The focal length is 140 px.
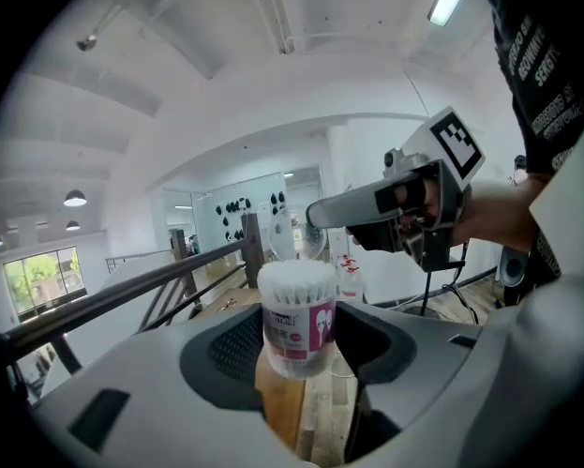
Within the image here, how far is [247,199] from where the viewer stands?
11.469 ft

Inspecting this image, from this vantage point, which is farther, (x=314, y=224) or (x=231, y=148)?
(x=231, y=148)

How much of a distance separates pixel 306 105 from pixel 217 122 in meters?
1.120

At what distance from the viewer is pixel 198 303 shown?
6.743 feet

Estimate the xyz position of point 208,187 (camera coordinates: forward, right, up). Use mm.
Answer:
(3617, -2378, 1337)

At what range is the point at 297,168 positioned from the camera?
10.340ft

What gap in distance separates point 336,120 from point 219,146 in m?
1.353

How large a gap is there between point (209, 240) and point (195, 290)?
2.058m

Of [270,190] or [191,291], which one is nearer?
[191,291]

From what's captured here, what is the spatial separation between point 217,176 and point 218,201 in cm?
68.2

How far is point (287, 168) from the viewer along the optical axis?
3.200m

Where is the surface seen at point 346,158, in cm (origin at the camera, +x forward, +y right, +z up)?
(163.1, 69.6, 98.7)

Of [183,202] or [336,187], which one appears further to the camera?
[183,202]

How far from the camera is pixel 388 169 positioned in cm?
14.3

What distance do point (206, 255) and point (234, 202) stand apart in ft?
10.005

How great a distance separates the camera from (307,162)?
3.097 metres

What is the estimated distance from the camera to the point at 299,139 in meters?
3.029

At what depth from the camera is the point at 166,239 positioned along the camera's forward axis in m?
2.502

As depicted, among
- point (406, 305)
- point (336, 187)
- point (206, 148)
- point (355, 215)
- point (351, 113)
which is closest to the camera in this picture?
point (355, 215)

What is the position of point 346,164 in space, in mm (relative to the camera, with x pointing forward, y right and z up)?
(1690, 713, 922)

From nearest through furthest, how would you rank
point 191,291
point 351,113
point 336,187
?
point 351,113 → point 191,291 → point 336,187

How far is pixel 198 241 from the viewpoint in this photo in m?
3.490

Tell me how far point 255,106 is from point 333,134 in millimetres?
1419
